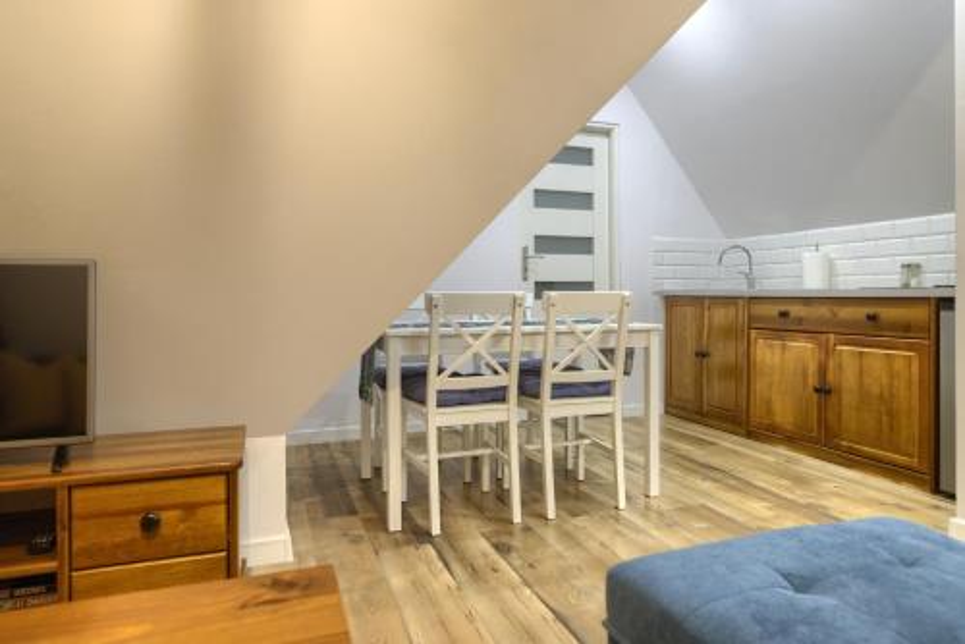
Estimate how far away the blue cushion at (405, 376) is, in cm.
289.5
